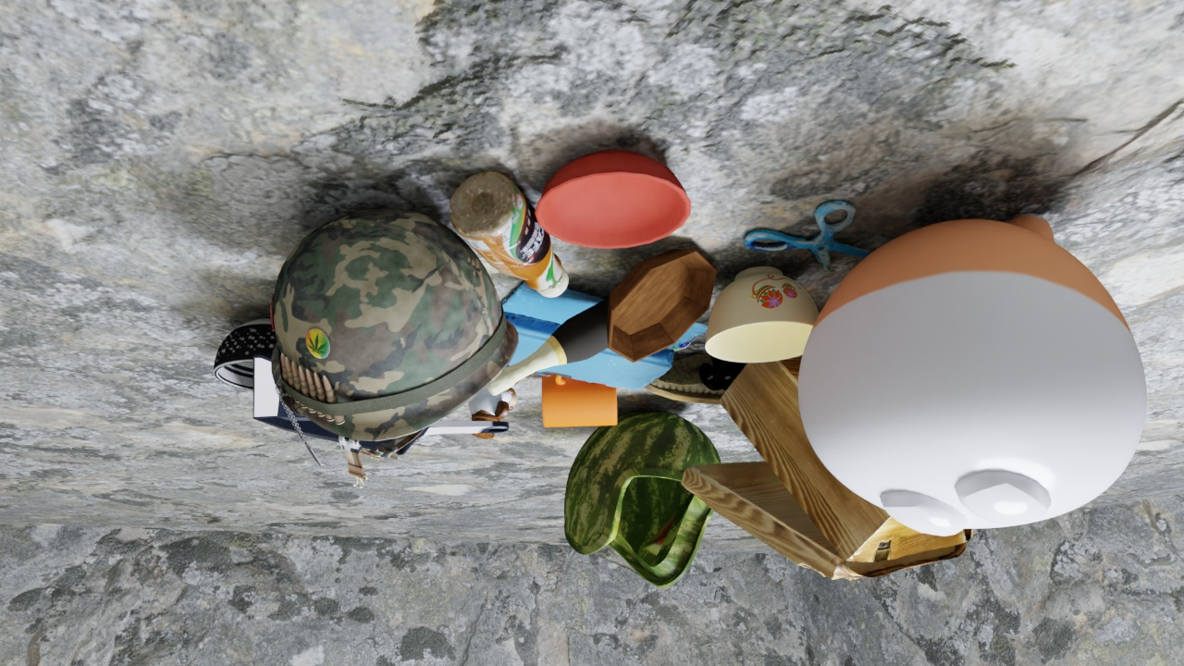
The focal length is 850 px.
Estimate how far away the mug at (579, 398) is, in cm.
110.5
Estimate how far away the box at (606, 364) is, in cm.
96.4
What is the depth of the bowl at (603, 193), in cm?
67.0
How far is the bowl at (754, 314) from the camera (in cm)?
85.0
